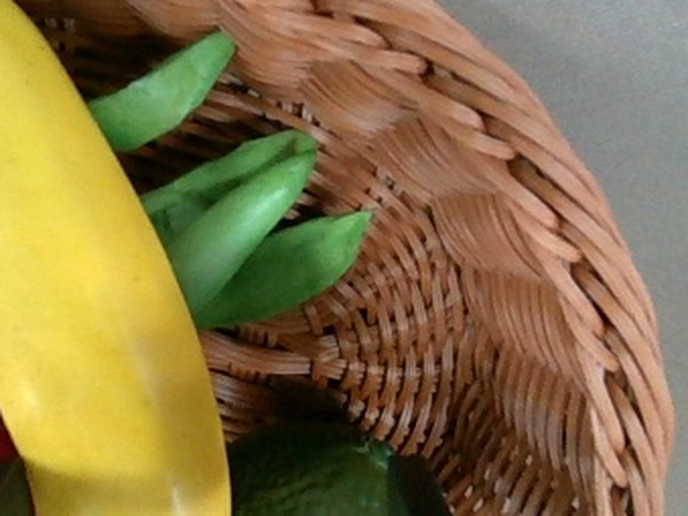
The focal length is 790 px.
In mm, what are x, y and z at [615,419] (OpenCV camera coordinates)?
(51, 30, 158)

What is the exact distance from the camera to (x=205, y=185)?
0.577 feet

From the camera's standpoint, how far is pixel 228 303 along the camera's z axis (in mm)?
191

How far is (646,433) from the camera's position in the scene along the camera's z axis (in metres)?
0.16

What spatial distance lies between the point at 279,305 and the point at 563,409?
0.223 feet

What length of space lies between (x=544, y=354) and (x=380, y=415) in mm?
63

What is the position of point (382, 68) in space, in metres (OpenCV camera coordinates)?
(0.007, -0.033, 0.136)

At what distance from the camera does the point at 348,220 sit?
0.624ft

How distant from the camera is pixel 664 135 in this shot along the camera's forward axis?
8.08 inches

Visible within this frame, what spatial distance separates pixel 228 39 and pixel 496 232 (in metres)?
0.07

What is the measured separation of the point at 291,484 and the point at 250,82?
0.10 m

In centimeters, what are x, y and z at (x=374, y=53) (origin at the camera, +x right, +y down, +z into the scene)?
(0.5, -3.6, 13.6)

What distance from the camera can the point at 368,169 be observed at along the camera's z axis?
0.660 feet

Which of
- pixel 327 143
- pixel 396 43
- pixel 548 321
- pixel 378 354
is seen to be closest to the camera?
pixel 396 43

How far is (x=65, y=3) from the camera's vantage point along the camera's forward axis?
0.555 ft

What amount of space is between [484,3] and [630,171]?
2.28 inches

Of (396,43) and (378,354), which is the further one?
(378,354)

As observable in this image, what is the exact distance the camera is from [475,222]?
0.573 ft

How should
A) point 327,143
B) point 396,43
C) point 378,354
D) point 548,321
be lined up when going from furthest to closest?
point 378,354 > point 327,143 > point 548,321 > point 396,43

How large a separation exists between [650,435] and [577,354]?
22 mm

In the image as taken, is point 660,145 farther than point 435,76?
Yes

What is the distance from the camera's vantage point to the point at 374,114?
169 millimetres
